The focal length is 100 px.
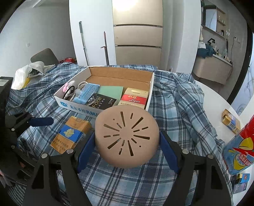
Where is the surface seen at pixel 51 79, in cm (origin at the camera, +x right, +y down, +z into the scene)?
(-33.8, -11.8, 33.4)

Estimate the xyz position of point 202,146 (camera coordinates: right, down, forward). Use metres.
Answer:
(0.127, 0.068, 0.115)

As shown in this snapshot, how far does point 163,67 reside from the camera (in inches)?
60.78

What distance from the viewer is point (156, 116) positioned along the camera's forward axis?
211 mm

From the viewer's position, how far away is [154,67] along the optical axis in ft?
1.31

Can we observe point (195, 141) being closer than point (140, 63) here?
Yes

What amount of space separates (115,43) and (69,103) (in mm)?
1004

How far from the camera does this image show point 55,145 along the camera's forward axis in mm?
135

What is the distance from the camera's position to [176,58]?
3.490ft

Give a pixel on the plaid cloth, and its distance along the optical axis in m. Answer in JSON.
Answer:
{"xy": [174, 103], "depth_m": 0.221}

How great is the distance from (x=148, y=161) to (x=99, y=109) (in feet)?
0.41

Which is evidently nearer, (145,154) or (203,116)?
(145,154)

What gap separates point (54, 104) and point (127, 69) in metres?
0.25

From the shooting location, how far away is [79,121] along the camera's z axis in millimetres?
182

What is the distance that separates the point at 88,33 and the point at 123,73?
5.146 ft

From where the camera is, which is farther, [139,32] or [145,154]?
[139,32]

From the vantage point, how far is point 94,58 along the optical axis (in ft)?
5.12

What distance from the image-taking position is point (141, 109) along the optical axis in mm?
122

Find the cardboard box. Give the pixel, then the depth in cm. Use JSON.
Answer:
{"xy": [151, 89], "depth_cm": 21.4}
